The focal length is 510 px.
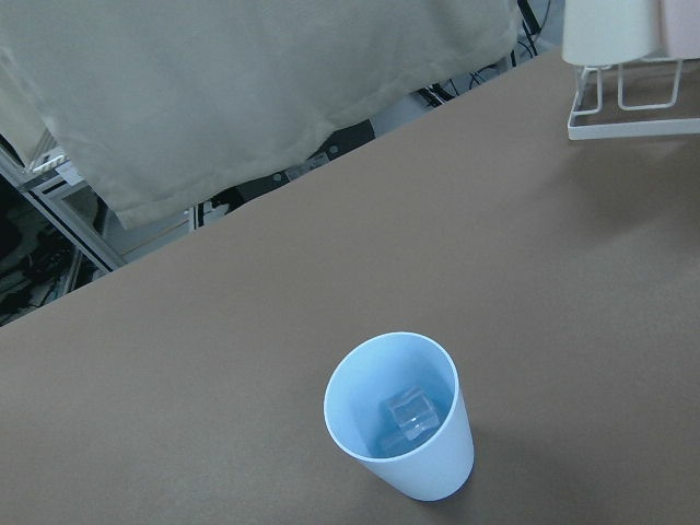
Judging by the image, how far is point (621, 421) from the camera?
0.298m

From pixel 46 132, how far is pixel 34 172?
8.35 inches

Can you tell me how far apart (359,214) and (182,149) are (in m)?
0.761

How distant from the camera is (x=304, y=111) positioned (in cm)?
116.9

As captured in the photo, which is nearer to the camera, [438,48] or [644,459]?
[644,459]

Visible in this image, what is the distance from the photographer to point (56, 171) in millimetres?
1137

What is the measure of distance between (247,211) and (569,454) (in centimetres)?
44.3

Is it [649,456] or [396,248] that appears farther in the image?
[396,248]

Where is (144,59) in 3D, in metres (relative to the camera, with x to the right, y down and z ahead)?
(-0.417, -0.418, 1.032)

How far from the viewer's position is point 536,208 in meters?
0.441

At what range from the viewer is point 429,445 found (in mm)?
246

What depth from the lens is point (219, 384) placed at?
1.452ft

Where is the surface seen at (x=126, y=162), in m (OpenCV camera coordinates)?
(-0.502, -0.231, 1.140)

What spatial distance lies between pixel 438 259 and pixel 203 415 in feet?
0.782

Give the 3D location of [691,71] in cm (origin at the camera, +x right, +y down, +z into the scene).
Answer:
(32.7, -18.6, 48.5)

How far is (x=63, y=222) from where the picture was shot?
118.6 centimetres

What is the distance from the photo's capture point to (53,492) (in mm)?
428

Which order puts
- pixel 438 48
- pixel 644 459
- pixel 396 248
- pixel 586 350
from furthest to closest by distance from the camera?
pixel 438 48, pixel 396 248, pixel 586 350, pixel 644 459

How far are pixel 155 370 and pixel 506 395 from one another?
32.6 centimetres

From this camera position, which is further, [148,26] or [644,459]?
[148,26]

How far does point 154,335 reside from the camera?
0.523 meters

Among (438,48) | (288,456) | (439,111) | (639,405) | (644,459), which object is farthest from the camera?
(438,48)

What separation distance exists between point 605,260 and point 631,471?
15.8 cm
